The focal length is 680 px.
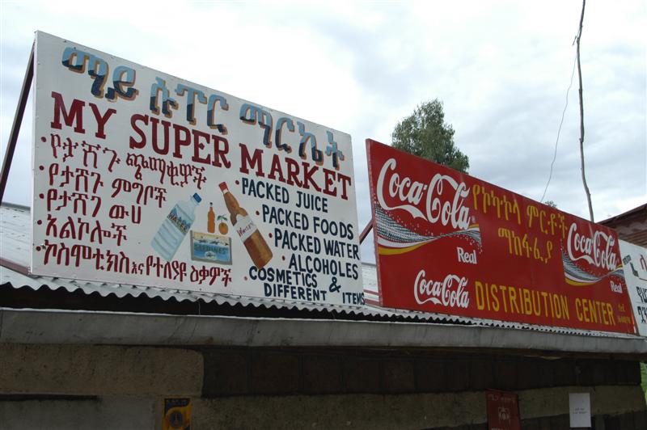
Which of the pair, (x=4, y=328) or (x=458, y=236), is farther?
(x=458, y=236)

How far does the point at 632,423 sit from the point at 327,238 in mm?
6866

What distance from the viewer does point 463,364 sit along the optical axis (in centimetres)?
711

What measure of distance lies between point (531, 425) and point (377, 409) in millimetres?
2880

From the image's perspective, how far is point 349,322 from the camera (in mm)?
4531

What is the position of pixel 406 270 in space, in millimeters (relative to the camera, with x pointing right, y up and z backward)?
(726, -485, -5969)

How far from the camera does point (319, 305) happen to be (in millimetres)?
5031

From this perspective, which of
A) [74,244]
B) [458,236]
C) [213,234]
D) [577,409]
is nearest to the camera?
[74,244]

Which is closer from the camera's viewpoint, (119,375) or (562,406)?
(119,375)

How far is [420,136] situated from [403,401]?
2624 centimetres

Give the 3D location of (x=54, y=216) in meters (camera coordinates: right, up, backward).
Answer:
(-1.54, -0.01, -3.91)

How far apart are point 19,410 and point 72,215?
3.71 feet

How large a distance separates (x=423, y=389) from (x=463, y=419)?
0.71 meters

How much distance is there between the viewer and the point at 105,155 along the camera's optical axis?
4250 millimetres

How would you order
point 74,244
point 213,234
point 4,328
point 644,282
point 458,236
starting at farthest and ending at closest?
point 644,282 → point 458,236 → point 213,234 → point 74,244 → point 4,328

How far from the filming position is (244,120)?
5.19 metres

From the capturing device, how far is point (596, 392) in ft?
30.0

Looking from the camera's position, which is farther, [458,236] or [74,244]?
[458,236]

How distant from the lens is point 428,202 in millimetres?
6473

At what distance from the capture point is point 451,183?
22.4 ft

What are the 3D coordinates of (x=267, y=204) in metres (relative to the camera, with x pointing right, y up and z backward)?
(-0.42, 0.08, -5.09)

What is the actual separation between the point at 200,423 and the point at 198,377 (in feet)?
1.01

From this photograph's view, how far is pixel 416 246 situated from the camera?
243 inches
